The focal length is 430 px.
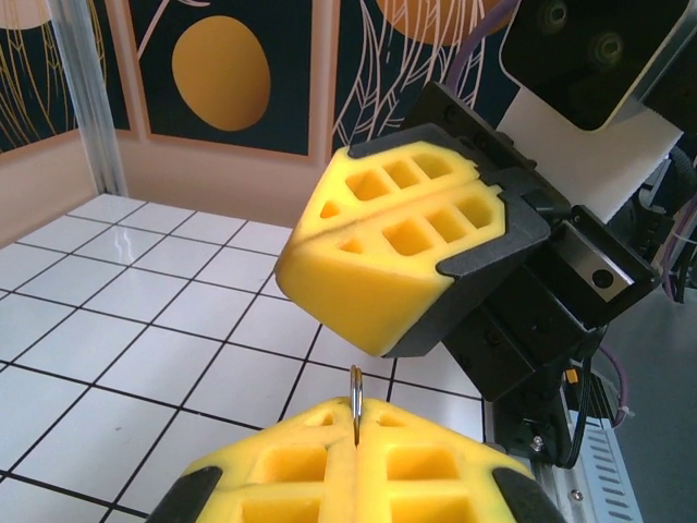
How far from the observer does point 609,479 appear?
0.395 m

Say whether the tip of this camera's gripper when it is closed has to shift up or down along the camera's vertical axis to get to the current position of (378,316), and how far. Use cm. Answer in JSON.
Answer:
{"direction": "up", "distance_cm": 2.1}

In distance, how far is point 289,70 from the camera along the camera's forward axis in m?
0.687

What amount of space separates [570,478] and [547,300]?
0.346m

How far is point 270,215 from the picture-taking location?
2.679ft

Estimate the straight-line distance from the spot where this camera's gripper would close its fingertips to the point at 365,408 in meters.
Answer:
0.011

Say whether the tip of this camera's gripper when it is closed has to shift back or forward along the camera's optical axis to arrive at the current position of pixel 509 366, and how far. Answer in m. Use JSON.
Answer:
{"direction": "forward", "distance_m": 0.052}

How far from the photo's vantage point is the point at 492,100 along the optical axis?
0.635 meters

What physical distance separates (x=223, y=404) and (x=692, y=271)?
0.719 metres

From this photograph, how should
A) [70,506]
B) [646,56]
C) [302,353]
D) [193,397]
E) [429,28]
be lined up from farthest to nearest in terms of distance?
[429,28], [302,353], [193,397], [70,506], [646,56]

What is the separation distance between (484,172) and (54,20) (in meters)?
0.854

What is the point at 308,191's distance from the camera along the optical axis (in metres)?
0.785

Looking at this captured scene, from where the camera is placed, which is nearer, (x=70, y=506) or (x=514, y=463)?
(x=514, y=463)

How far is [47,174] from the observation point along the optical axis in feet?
2.413

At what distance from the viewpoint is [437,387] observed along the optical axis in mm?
474

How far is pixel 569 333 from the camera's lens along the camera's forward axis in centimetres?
13.4

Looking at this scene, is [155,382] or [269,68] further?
[269,68]

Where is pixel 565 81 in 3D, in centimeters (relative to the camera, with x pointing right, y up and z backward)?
(6.2, 5.2, -12.1)

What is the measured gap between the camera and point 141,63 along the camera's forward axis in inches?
29.03

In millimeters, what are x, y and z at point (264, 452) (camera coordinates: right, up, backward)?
(-13, -31, -70)

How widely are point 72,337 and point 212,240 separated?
10.20 inches

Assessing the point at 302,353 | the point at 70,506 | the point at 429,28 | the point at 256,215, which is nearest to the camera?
the point at 70,506

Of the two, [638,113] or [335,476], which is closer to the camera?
[335,476]

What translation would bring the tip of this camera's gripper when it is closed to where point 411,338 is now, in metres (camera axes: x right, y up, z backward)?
(0.016, 0.014, -0.024)

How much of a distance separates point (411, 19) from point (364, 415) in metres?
0.654

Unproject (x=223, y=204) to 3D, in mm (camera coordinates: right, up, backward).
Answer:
(-236, 115, -829)

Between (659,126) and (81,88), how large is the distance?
88.7 centimetres
